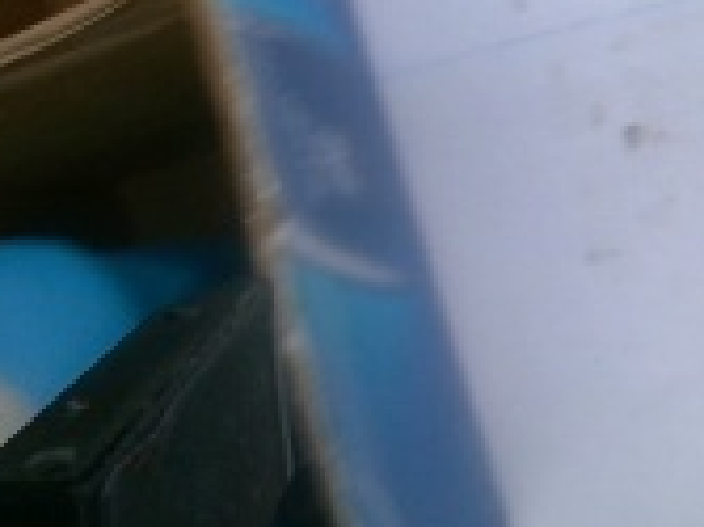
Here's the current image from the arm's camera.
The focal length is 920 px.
how far away is the surface at (579,137) from the camera in this shot
a) 301 millimetres
b) 188 millimetres
a) 301 millimetres
The surface at (276,69) is how far from the camera?
a) 92 millimetres
b) 342 millimetres
c) 177 millimetres
c) 177 millimetres
How far is the surface at (609,65) from the surface at (579,137) (millimetres)?
26 millimetres.
Is the surface at (617,259) out past 600 millimetres from the camera?
a) No
b) Yes
a) No
Is it the case that the surface at (609,65) is closer to the camera than the surface at (352,411)?
a) No
b) Yes
a) No
How far is the surface at (566,90) from me, looking through this camera?
a) 301 millimetres
b) 171 millimetres
a) 301 millimetres
From this vantage point, how far off is the surface at (73,204)?
a) 147 millimetres
b) 303 millimetres
c) 102 millimetres
d) 211 millimetres
b) 303 millimetres
Give me the direct distance from the surface at (352,411) to the surface at (276,69).
a) 65 millimetres
b) 94 millimetres
a) 65 millimetres
